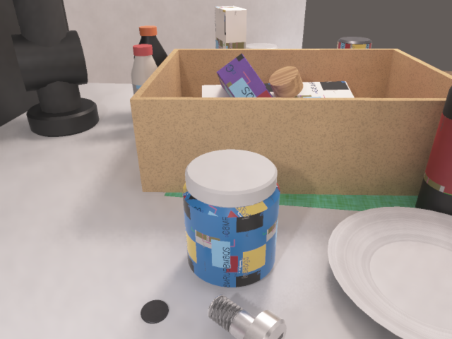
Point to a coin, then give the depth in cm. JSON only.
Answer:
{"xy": [155, 311], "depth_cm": 29.3}

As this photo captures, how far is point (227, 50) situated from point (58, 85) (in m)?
0.29

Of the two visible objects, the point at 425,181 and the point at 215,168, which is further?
the point at 425,181

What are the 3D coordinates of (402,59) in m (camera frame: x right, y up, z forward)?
(0.294, 0.183, 0.604)

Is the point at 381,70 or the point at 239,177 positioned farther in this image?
the point at 381,70

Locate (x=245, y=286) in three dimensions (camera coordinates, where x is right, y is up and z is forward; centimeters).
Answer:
(1.7, -10.3, 31.9)

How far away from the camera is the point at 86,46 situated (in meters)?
3.39

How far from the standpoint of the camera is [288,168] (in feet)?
1.42

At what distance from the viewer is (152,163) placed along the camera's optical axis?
1.433 ft

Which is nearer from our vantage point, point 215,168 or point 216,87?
point 215,168

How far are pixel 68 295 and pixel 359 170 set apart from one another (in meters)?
0.34

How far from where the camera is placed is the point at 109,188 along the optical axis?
46.5 centimetres

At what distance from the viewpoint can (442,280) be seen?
0.32 meters

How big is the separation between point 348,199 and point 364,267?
0.403 feet

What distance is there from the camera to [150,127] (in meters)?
0.41

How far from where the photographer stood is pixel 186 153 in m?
0.43

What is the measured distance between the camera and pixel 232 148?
0.42 metres

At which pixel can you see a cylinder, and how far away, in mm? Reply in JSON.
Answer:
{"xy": [286, 82], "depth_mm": 509}

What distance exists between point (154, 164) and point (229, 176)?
0.17 m
